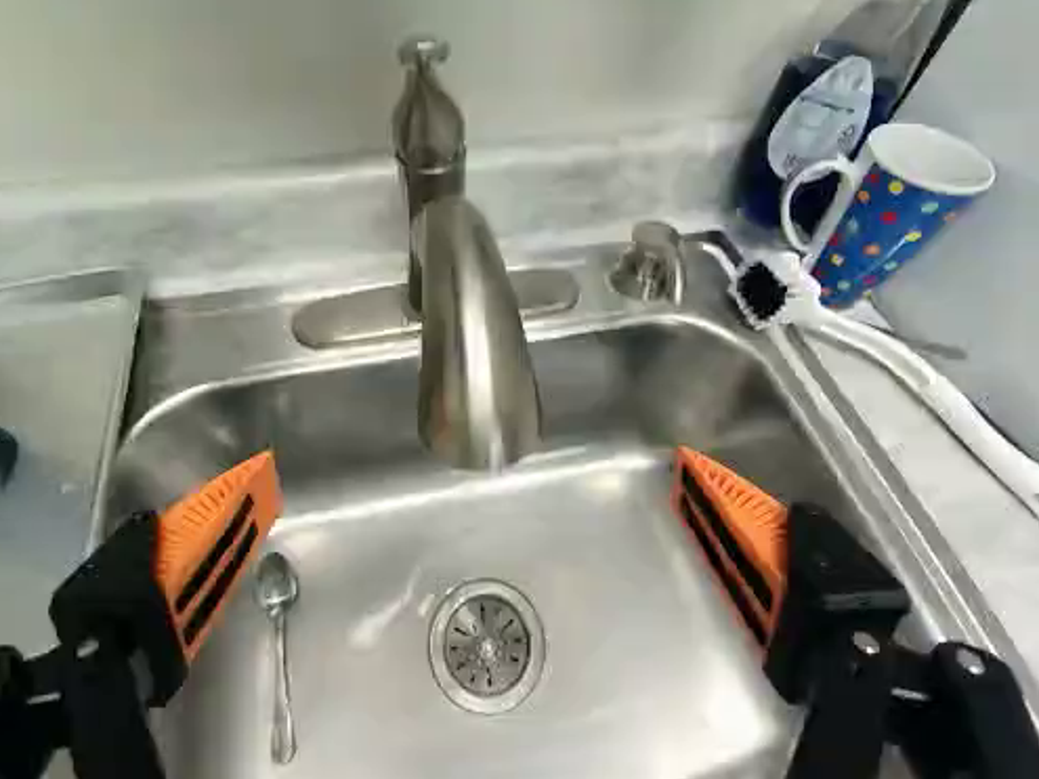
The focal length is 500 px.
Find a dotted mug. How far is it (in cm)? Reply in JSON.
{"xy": [909, 179], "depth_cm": 36.2}
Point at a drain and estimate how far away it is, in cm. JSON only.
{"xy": [485, 635], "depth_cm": 51.4}
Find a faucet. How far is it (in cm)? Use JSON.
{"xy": [477, 376], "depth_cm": 19.7}
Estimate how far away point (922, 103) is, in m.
0.416
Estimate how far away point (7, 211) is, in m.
0.399
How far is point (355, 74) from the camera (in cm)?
39.2
